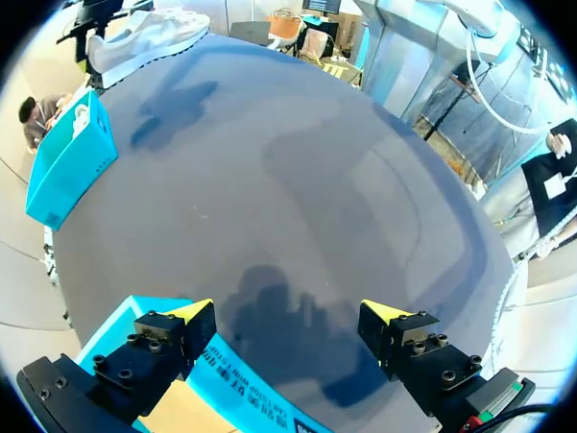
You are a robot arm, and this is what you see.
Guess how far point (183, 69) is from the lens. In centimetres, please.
53.0 cm, roughly.
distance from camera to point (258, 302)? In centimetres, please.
About 27.3 cm from the camera.
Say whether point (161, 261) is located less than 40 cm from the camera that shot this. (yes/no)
Yes.
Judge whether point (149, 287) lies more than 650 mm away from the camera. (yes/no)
No.
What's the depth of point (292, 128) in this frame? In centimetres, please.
Its depth is about 40.6 cm.
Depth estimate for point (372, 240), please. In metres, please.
0.321 m from the camera.
